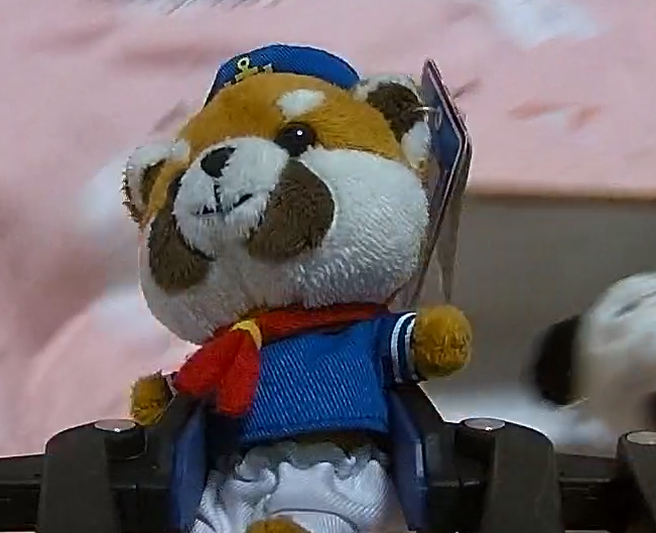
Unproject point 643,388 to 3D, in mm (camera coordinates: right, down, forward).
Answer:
(125, 49, 278)

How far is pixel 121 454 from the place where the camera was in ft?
0.346

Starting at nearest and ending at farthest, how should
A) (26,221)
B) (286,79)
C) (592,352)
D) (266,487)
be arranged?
1. (266,487)
2. (286,79)
3. (592,352)
4. (26,221)

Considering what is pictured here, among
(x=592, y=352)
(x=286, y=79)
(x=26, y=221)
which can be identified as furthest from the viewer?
(x=26, y=221)

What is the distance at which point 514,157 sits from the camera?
499 mm

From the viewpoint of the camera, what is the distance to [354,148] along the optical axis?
15.1cm

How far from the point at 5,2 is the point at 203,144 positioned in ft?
1.603

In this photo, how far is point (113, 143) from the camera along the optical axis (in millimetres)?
409

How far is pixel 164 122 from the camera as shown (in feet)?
1.418

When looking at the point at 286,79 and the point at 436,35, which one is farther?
the point at 436,35

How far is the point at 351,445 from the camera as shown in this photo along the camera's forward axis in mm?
133

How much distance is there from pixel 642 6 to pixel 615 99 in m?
0.327

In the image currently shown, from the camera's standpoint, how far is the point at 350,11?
648 millimetres

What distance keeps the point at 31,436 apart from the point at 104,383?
0.150 ft

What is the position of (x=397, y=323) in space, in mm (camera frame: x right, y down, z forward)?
(13, 11, 141)

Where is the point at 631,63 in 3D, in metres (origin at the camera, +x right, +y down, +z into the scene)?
(0.335, -0.218, 0.761)

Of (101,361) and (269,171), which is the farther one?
(101,361)

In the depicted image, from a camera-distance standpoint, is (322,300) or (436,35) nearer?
(322,300)

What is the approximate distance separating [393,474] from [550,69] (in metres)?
0.652

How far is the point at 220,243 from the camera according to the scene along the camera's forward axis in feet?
0.478

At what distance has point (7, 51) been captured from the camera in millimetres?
485

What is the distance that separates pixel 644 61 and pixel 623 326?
592mm

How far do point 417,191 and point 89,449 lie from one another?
0.086 meters
